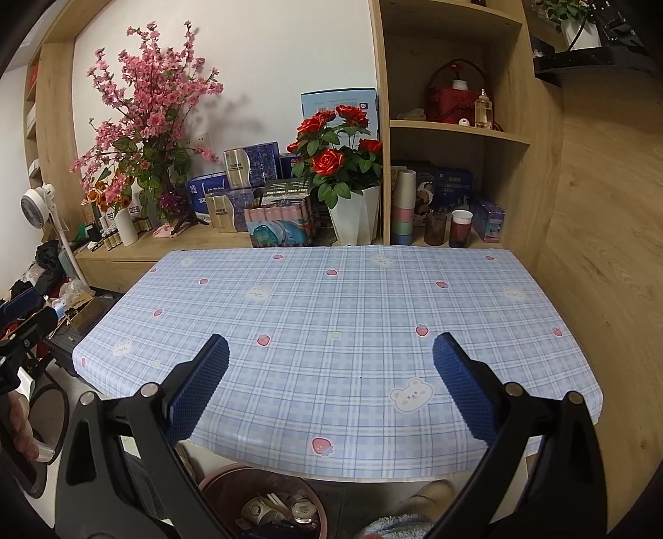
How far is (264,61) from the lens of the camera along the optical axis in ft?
2.520

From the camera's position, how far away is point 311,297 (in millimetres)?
558

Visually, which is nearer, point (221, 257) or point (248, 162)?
point (221, 257)

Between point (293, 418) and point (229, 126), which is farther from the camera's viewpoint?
point (229, 126)

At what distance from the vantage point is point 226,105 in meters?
0.890

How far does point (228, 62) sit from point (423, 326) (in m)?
1.212

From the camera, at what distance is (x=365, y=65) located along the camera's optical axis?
74.0 centimetres

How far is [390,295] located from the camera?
54.2 cm

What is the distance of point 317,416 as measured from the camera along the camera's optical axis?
32.1 centimetres

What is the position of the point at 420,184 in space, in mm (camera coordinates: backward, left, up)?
(-803, -300, 277)

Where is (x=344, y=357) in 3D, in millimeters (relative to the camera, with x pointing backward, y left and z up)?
(-413, -20, -154)

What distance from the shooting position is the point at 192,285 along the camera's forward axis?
0.629 meters

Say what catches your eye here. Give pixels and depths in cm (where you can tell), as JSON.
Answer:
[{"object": "brown trash bin", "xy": [269, 501]}, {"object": "blue plaid cloth", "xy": [340, 314], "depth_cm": 50.3}, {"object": "fan", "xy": [39, 203]}]

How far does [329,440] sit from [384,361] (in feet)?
0.531

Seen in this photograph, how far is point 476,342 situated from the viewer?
1.322 ft

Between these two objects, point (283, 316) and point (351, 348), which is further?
point (283, 316)

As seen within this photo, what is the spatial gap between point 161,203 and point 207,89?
1.938 feet

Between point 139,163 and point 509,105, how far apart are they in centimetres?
140.5
